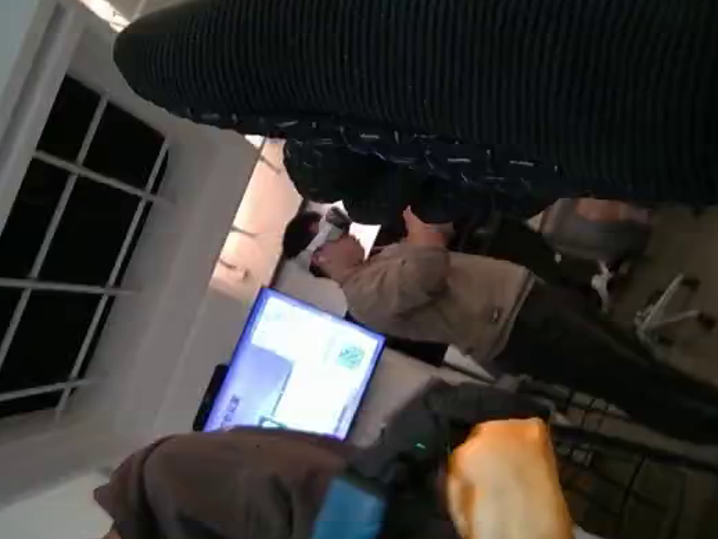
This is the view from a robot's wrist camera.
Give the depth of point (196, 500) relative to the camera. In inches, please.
Around 24.2 in.
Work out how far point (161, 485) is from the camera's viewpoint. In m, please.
I'd estimate 0.625 m.
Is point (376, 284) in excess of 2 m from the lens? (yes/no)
no
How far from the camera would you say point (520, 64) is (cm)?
Roughly 7.6 cm from the viewpoint.
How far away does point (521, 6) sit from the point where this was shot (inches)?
Looks like 3.0 in.
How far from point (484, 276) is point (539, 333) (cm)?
approx 19.1 cm
